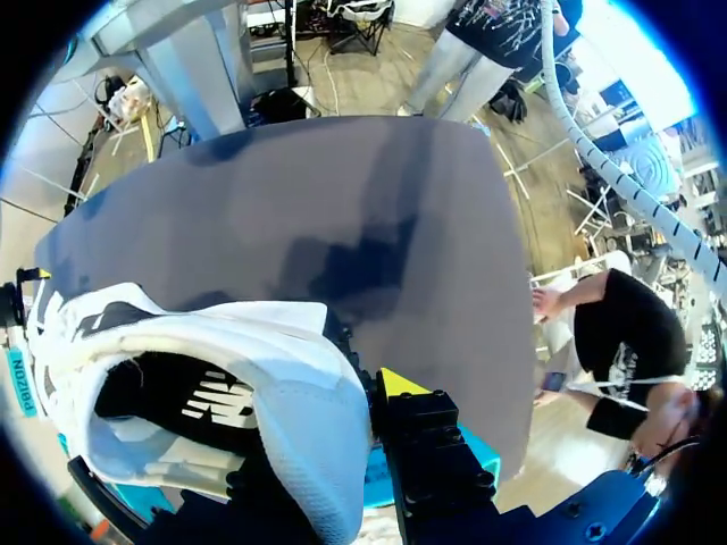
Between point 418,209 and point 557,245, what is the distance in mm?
1797

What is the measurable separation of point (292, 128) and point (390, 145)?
0.20 meters

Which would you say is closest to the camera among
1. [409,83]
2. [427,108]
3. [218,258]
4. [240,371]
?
[240,371]

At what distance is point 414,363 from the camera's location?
386 millimetres

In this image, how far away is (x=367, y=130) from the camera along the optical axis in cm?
41.3

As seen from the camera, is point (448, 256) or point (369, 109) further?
point (369, 109)

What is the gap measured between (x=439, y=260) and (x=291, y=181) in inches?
11.61

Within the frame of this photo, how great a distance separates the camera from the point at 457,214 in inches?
16.78

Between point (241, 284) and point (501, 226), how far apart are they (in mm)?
515

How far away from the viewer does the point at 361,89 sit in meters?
1.28

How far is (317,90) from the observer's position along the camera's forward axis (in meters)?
1.22

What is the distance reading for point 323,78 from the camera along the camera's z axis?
4.063 ft

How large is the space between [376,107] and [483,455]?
1723mm

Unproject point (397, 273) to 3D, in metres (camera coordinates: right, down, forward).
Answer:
(0.058, -0.008, 0.395)

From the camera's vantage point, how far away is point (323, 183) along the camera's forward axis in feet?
1.28

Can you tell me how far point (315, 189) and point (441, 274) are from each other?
26.5cm

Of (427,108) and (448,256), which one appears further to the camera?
(427,108)

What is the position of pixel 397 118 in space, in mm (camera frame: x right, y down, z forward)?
(75, -340, 428)

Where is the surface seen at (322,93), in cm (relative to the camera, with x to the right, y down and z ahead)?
(-26.1, -121.1, 122.1)

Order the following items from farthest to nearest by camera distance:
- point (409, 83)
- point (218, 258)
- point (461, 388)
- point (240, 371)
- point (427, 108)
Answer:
point (409, 83) → point (427, 108) → point (461, 388) → point (218, 258) → point (240, 371)

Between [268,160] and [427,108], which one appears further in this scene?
[427,108]

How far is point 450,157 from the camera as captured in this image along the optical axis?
1.438ft

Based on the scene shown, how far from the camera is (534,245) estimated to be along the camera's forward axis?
139.8cm
